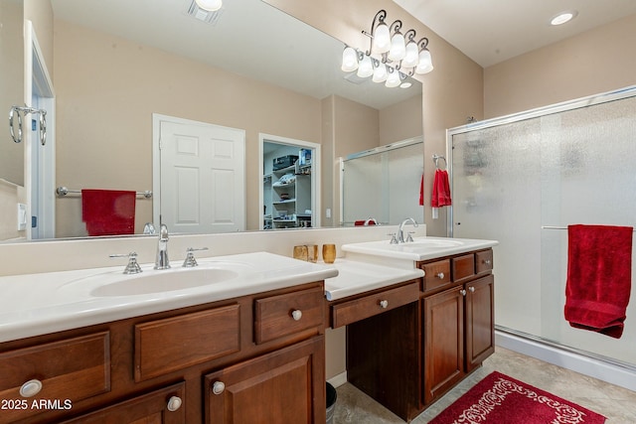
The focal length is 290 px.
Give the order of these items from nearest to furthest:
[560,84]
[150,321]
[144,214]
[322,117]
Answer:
[150,321] < [144,214] < [322,117] < [560,84]

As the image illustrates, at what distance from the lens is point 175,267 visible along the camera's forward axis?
1.04 meters

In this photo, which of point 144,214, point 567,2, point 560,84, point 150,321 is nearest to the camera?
point 150,321

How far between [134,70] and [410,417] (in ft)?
6.50

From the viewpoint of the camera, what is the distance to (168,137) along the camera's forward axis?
1.21 metres

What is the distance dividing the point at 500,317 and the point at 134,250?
2.66 m

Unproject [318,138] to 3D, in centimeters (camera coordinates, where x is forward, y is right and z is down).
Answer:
(170, 0, -43)

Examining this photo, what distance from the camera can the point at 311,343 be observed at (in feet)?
3.06

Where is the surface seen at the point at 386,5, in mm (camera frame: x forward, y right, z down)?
(2084, 490, -1488)

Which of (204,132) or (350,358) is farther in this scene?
(350,358)

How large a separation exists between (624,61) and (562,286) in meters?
1.81

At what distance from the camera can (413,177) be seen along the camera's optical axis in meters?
2.29

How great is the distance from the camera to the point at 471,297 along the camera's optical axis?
173cm

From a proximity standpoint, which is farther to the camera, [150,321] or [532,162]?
[532,162]

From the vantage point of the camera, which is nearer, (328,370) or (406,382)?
(406,382)

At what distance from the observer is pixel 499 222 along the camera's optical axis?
7.86ft

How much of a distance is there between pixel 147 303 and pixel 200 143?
834 millimetres

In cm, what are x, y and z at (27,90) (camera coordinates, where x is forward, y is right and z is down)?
(95, -95, -40)

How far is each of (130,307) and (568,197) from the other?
2.63m

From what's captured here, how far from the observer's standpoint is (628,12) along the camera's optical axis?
2174 mm

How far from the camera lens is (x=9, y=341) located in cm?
51

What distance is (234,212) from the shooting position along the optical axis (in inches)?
53.9

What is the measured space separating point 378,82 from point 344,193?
851 mm
